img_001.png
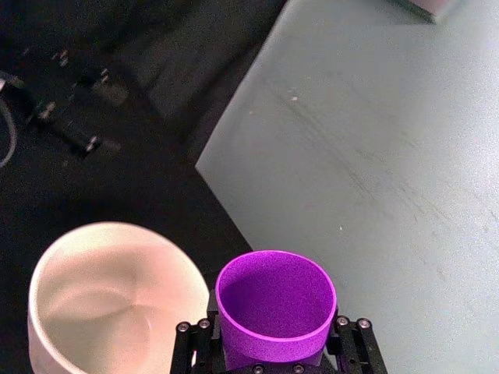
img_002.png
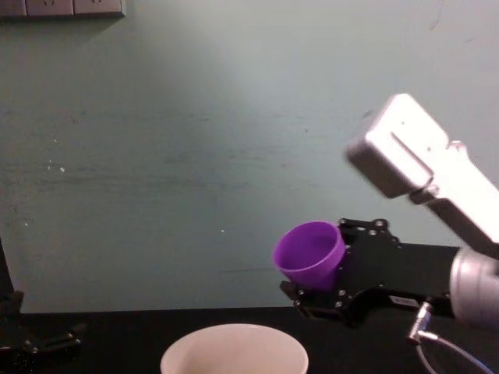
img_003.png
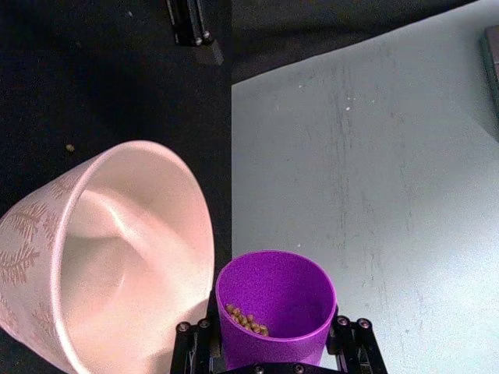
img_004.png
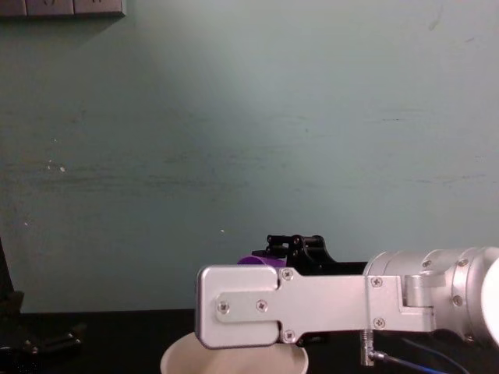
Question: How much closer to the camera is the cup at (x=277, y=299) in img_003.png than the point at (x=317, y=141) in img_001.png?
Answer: 0.596 m

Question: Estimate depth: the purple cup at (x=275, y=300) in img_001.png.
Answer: 0.163 m

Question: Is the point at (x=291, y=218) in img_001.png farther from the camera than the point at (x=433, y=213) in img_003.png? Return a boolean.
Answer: True

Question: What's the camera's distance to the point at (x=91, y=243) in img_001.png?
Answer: 0.250 m

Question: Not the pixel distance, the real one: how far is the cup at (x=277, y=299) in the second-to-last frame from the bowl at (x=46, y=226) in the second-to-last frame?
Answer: 0.114 m

